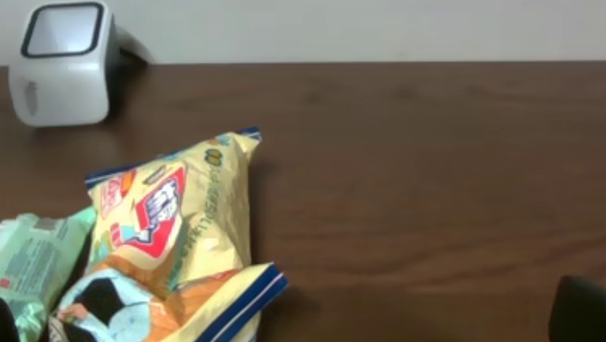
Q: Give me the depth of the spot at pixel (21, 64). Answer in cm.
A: 44.1 cm.
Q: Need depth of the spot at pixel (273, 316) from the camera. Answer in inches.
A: 11.6 in.
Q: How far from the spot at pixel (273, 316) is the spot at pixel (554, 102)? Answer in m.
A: 0.350 m.
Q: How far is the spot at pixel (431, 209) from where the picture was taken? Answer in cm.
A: 36.9 cm.
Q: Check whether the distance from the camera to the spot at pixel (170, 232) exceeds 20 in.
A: No.
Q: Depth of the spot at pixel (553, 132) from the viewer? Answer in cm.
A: 45.3 cm.
